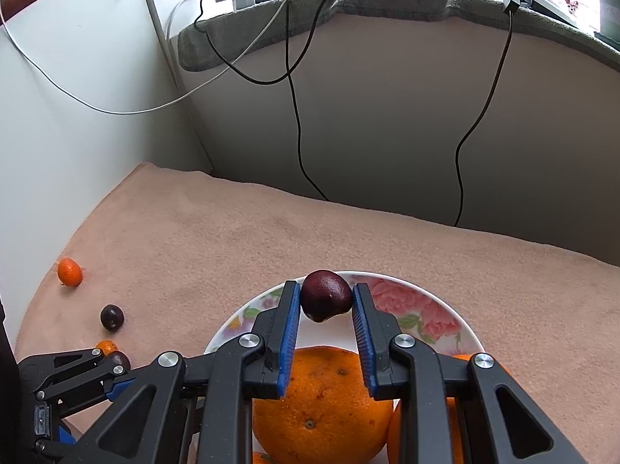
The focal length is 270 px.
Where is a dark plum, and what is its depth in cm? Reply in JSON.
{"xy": [326, 296], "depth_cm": 11.2}
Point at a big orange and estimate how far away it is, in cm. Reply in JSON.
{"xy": [321, 408], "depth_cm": 9.2}
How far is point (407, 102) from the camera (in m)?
0.277
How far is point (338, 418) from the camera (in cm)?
8.9
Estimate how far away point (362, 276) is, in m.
0.167
